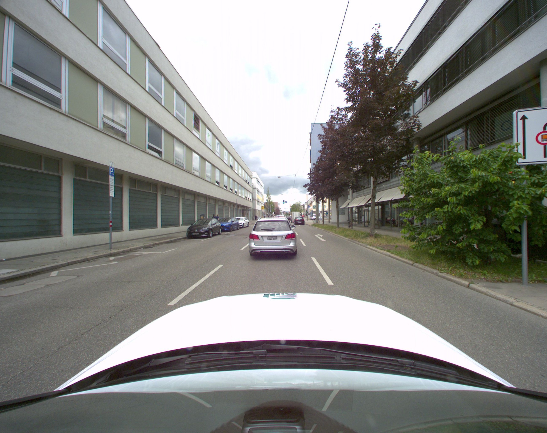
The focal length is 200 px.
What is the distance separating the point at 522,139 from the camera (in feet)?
14.3

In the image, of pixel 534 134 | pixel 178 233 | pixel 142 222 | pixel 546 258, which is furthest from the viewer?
pixel 178 233

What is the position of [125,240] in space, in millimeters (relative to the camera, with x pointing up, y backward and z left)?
(-1514, -12692, 9402)

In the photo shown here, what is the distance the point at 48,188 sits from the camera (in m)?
8.59

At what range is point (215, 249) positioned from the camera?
377 inches

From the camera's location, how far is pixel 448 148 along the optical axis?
203 inches

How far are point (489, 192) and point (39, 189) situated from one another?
1532 centimetres

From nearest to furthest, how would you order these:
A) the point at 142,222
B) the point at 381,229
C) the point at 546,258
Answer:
the point at 546,258 → the point at 142,222 → the point at 381,229

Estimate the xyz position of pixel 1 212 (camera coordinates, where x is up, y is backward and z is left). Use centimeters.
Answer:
(9, -726, 980)

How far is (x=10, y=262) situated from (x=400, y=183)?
13425mm

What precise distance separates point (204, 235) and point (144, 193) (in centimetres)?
509

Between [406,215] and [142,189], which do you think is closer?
[406,215]

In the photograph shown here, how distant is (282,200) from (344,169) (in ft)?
150

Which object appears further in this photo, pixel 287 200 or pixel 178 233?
pixel 287 200

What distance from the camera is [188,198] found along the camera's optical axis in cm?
2116

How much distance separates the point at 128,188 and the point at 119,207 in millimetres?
1313

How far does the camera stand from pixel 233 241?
12.4 meters

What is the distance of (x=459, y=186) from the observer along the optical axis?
5.01 meters

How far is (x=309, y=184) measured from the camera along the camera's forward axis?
31697 millimetres

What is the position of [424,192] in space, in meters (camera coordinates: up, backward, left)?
(0.70, -6.40, -4.59)

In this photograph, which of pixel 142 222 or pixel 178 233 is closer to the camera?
pixel 142 222

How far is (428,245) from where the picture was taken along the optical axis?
260 inches

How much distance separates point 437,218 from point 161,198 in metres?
17.6
